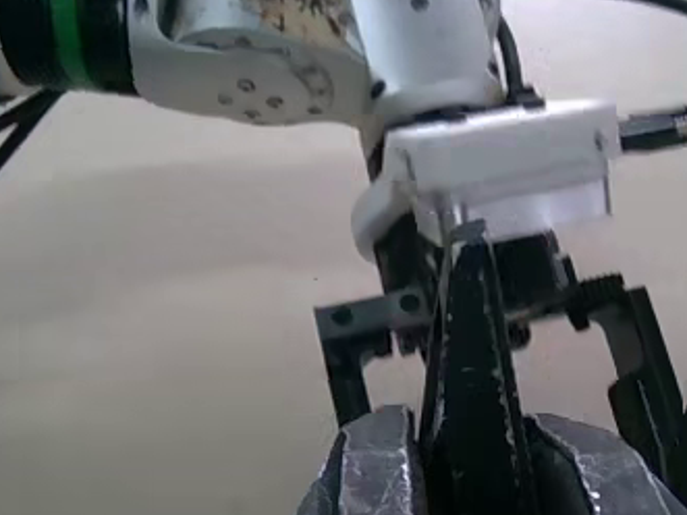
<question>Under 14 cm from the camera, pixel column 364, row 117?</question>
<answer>No.</answer>
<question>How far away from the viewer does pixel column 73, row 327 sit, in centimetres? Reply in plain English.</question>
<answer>The distance between the lens and pixel column 73, row 327 is 32.2 cm.</answer>
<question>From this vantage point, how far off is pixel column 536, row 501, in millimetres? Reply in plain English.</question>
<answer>Seen from the camera, pixel column 536, row 501 lies at a depth of 78 mm.</answer>
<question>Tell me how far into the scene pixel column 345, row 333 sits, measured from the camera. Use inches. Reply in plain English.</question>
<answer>The camera sees pixel column 345, row 333 at a depth of 7.8 in.</answer>
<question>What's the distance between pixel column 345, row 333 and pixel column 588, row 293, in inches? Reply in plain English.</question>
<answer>Pixel column 588, row 293 lies at a distance from pixel column 345, row 333 of about 2.8 in.</answer>
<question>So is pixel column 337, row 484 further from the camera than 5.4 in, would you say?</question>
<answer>No.</answer>
